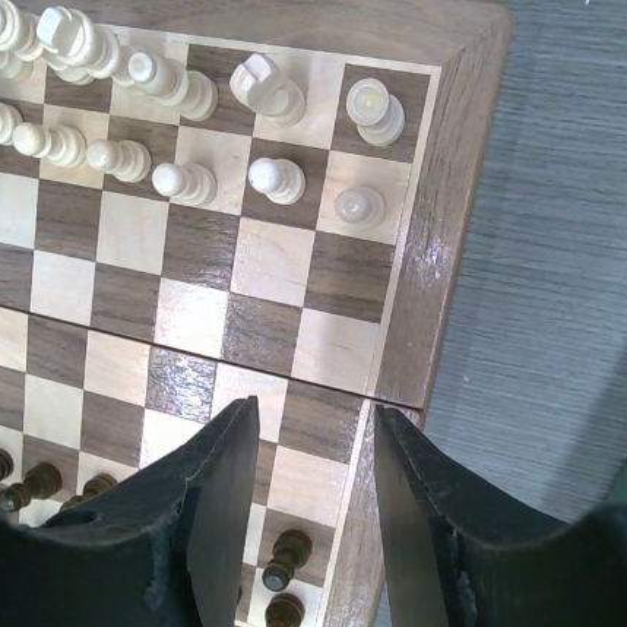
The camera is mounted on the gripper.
Looking at the gripper, is the chessboard near (114, 310) off to its left or its right?
a: left
b: right
Answer: a
How long is a straight line from the fingertips to the dark pawn near (294, 547)?
a: 23.3 centimeters
b: 10.7 centimeters
c: 50.9 centimeters
d: 111.0 centimeters
Answer: b
